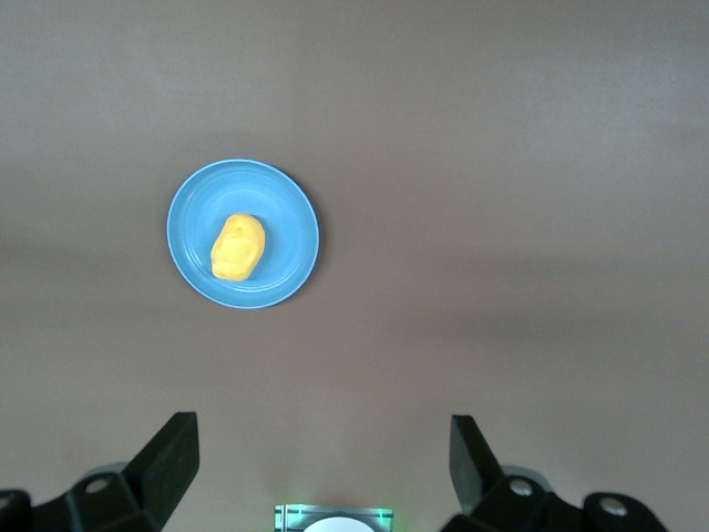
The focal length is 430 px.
Prompt: The plate at pixel <229, 187>: how wide, in m? Leave out the unit.
Response: 0.201

Prompt: Please report the distance between the lens and the plate at pixel <229, 187>. Report lengths in m. Leave out the unit.
Response: 0.563

